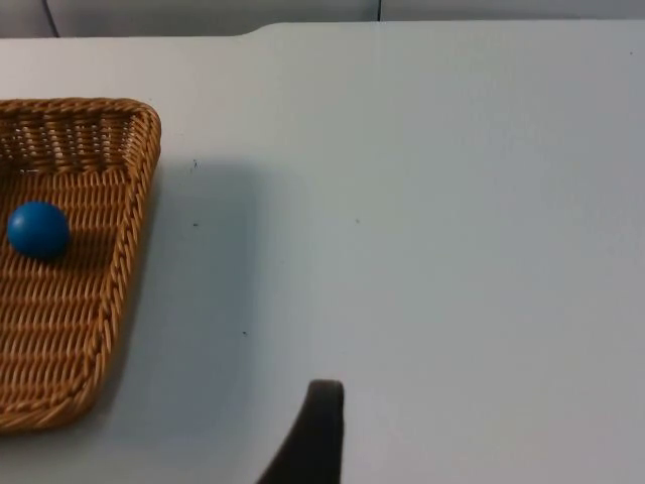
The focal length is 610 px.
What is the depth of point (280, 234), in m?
0.519
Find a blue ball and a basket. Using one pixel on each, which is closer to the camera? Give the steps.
Blue ball: at (38, 229), depth ≈ 46.6 cm
Basket: at (82, 155), depth ≈ 55.3 cm
Comparison: 46.6 < 55.3
Closer: blue ball
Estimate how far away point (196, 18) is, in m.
0.771
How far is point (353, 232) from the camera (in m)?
0.520
